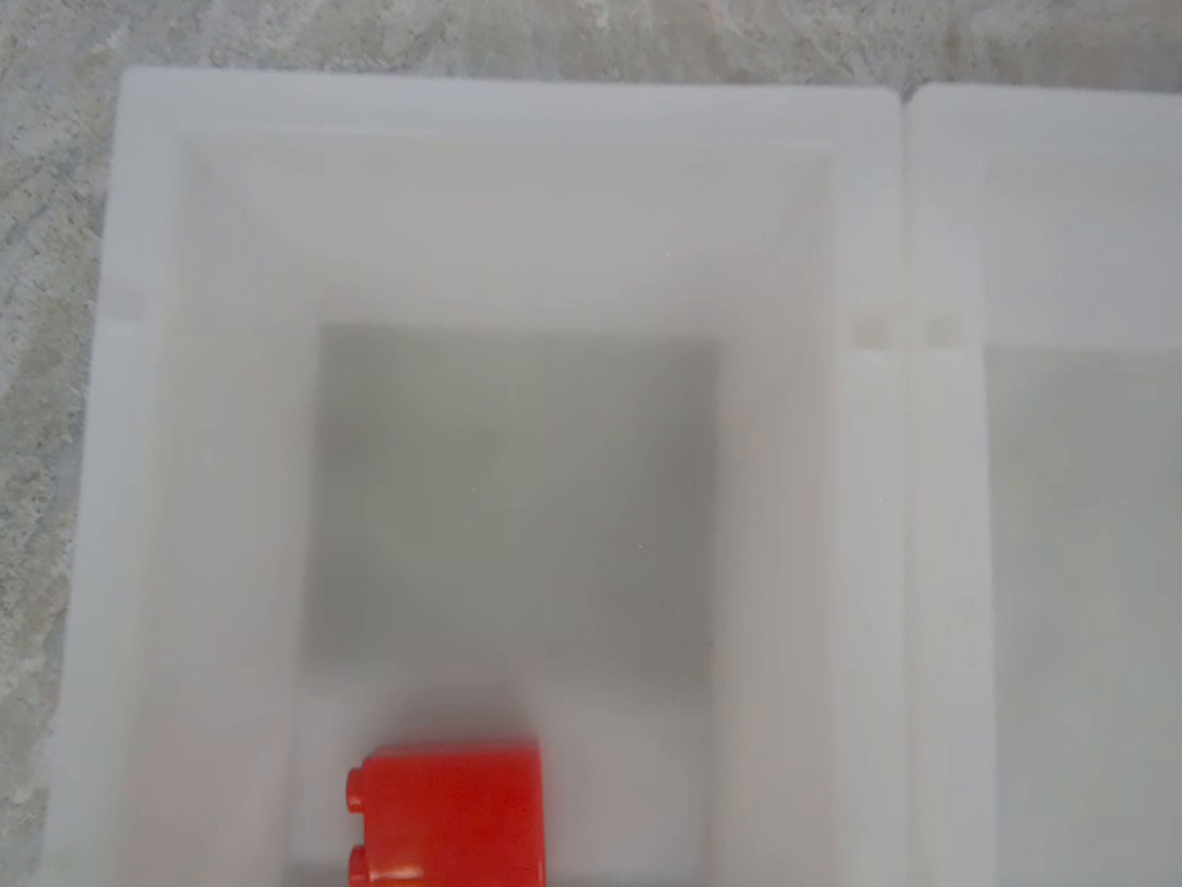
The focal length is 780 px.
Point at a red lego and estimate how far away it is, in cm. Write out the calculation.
Position in the image: (450, 827)
Edges: (363, 831), (546, 823)
Apparent span = √((546 - 363)² + (831 - 823)²) = 183 px
True span ≈ 3.9 cm
Depth = focal length × true span / apparent span = 780 × 3.9 / 183 = 16.6 cm
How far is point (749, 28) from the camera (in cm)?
20.2
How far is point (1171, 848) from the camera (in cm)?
17.6
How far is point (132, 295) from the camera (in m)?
0.116
